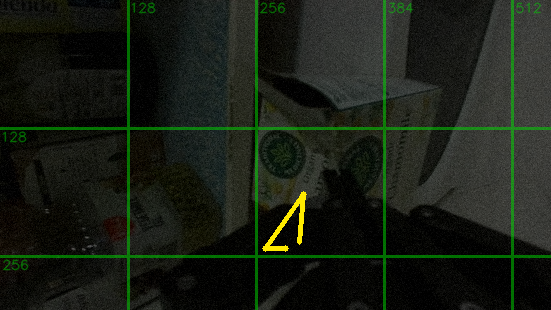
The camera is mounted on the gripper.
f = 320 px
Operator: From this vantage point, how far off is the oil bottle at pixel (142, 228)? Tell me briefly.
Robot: It's 9.5 in away.
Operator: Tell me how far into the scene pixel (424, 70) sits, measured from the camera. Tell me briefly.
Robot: It's roughly 12.4 in from the lens.
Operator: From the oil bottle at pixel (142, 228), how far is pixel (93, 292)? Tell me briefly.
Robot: That's roughly 3.2 in.
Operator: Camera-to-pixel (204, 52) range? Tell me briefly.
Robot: About 9.8 in.
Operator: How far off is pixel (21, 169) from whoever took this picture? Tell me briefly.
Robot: Roughly 11.0 in.
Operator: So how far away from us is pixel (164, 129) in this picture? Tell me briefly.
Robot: It's roughly 13.7 in from the lens.
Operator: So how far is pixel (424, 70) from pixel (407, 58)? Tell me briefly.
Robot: About 2.5 in apart.
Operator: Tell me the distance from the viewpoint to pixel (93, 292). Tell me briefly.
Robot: I'd say 10.4 in.
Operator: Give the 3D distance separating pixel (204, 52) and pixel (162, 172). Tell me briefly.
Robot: approx 4.6 in
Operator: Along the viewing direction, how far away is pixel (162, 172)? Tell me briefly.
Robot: Depth: 11.5 in.
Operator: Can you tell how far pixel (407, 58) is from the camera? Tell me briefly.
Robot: 10.4 in, roughly.
